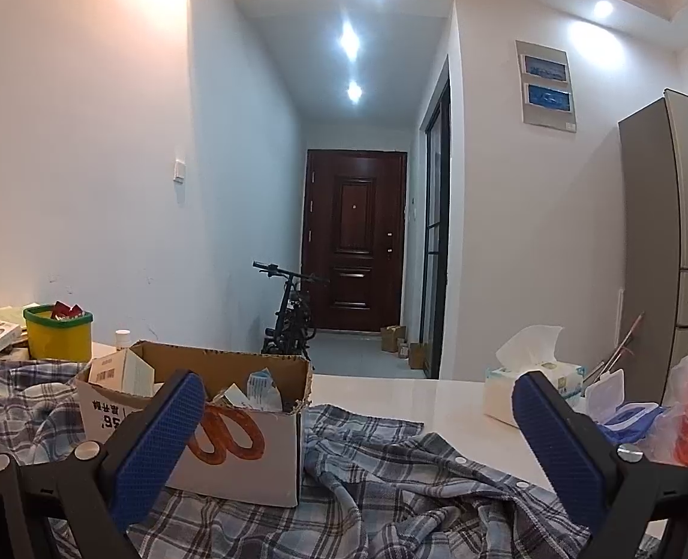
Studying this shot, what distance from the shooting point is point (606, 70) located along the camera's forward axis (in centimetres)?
147.1

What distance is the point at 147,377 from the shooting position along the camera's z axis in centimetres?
30.8

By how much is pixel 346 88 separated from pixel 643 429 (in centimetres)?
340.9

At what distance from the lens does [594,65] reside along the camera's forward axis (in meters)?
1.476

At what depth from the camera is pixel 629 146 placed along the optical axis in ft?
4.638

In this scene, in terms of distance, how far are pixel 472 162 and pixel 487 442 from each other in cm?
147.3

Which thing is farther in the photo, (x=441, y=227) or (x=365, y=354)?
(x=365, y=354)

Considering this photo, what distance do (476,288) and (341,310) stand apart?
2.853 meters

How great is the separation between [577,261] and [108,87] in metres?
2.102

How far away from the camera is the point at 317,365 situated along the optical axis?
305.8cm

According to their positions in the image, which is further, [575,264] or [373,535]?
[575,264]

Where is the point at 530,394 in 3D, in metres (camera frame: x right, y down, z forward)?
(0.054, 0.034, 0.095)

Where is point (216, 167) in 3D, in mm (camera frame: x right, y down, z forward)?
(-683, -591, 1826)

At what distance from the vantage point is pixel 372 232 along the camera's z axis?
14.155ft

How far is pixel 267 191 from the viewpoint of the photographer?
2.835m

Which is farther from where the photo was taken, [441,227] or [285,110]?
[285,110]

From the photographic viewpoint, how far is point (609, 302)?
156.3 centimetres

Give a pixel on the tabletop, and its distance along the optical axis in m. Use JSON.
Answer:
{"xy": [453, 399], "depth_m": 0.534}
